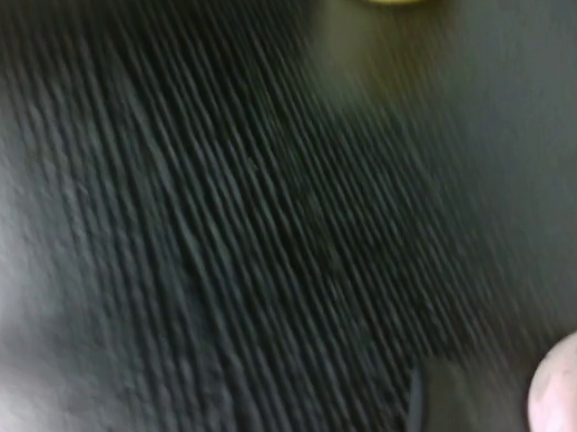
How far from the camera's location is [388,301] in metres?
0.26

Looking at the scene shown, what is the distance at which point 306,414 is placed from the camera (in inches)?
9.93

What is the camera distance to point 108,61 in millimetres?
290

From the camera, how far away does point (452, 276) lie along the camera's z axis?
0.863 feet

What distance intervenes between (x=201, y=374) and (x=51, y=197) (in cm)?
9.4

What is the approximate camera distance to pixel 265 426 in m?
0.25

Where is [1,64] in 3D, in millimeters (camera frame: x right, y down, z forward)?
(-124, -66, 292)

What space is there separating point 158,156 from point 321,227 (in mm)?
73

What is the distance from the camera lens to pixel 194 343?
25.9cm

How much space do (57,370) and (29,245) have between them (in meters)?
0.05

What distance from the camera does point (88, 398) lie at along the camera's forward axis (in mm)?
253

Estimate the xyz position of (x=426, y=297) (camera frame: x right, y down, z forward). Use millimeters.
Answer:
(53, 32, 261)

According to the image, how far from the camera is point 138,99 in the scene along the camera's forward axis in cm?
28.4

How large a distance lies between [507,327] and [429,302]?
1.19 inches

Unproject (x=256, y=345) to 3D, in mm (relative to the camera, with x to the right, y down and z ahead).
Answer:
(-12, 50, 258)

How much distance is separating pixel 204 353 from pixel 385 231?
8.6 centimetres

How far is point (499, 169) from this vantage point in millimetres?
272

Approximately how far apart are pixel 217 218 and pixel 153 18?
9.5 centimetres
